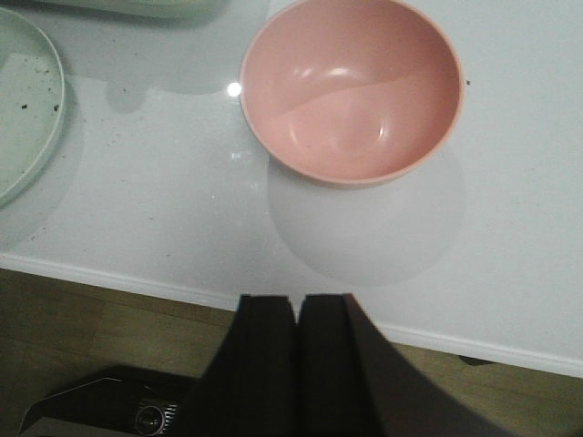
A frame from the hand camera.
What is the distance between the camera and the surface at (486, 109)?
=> 13.0 in.
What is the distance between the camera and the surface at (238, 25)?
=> 14.3 in.
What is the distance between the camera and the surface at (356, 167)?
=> 12.4 in.
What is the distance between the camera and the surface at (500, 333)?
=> 11.0 in.
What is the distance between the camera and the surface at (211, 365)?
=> 3.3 in.
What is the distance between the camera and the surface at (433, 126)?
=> 11.2 in.
